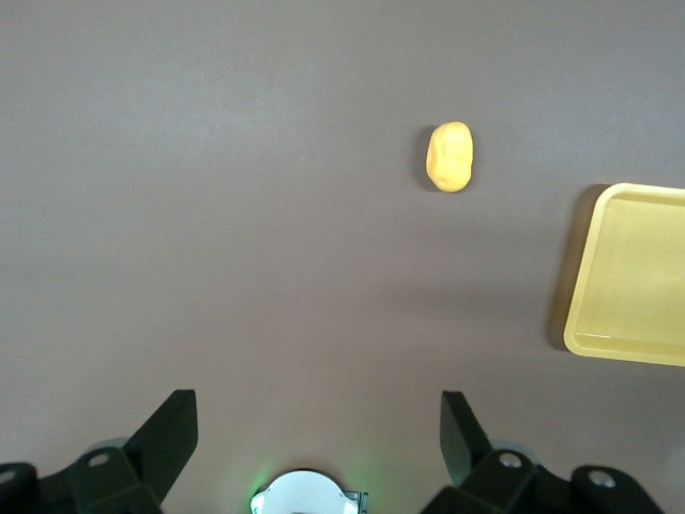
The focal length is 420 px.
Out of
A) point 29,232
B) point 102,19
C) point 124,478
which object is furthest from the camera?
point 29,232

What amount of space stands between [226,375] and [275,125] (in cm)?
38.1

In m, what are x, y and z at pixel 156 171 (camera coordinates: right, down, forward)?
(-0.267, -0.127, 0.583)

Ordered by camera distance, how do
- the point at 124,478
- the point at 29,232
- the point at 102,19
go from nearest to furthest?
the point at 124,478 < the point at 102,19 < the point at 29,232

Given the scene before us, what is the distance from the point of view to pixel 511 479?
3.85 inches

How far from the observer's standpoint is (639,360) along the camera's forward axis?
23.22 inches

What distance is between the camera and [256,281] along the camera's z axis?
1.999 ft

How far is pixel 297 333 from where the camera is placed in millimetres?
624

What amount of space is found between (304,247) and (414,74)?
27.6cm

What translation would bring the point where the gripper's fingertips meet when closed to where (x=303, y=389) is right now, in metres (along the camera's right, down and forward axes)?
(-0.055, 0.135, 0.478)

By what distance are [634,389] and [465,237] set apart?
349mm

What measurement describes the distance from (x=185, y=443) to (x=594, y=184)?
23.45 inches

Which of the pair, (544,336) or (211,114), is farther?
(544,336)

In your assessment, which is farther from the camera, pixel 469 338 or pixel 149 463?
pixel 469 338

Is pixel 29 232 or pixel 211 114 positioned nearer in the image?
pixel 211 114

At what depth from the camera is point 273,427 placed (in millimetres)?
659

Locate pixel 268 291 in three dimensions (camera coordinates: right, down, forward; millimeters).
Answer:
(-114, 45, 612)

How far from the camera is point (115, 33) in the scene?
547 millimetres

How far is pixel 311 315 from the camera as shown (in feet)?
2.023

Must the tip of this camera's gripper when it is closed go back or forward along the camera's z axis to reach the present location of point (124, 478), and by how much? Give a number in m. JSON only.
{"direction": "back", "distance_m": 0.064}

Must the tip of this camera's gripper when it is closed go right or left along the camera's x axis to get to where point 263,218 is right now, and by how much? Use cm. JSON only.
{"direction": "left", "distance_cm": 10.6}

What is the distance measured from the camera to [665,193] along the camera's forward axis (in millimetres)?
542

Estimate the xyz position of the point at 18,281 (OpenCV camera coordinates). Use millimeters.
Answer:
(-498, 30, 626)

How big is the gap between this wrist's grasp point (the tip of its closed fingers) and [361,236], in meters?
0.437

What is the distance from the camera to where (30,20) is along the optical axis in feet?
1.801

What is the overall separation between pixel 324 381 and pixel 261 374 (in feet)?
0.322

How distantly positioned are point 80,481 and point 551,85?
2.026 feet
